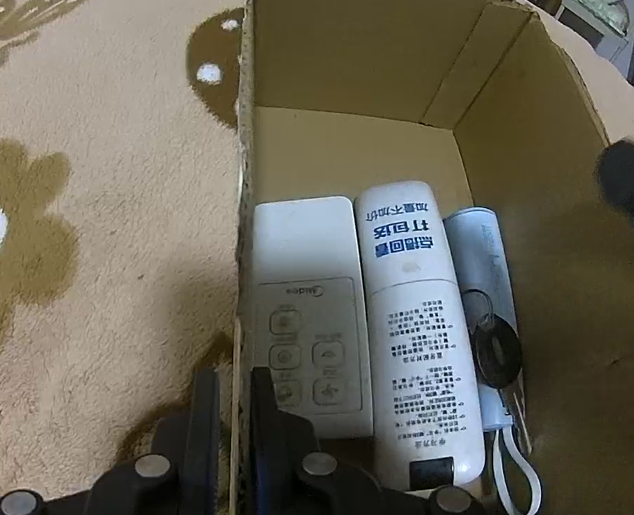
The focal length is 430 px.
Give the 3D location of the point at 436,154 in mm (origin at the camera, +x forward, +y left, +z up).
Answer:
(255, -75, 62)

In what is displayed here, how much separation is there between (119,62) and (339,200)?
0.582ft

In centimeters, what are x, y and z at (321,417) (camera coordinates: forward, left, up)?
(15.1, -0.3, -5.8)

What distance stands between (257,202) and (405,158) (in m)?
0.094

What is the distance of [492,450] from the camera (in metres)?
0.188

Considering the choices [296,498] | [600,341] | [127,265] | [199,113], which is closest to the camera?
[296,498]

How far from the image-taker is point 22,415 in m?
0.152

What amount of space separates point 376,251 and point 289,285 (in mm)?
39

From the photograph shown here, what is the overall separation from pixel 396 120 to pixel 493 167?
2.67 inches

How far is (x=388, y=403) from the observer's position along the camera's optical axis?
0.151 metres

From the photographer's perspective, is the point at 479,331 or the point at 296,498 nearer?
the point at 296,498

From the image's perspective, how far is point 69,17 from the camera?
261 millimetres

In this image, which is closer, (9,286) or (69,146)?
(9,286)

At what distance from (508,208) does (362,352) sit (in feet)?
0.384

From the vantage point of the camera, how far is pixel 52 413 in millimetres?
157

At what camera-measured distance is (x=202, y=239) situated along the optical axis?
0.204 meters

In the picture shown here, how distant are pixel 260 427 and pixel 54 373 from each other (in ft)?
0.430

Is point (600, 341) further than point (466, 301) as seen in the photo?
No

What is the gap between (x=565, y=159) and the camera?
0.558ft

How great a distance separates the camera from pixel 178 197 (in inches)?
8.28

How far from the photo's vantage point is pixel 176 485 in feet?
0.235

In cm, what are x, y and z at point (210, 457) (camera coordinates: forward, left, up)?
(8.0, 2.0, -4.1)

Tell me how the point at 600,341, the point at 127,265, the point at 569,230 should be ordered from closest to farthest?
the point at 600,341, the point at 569,230, the point at 127,265
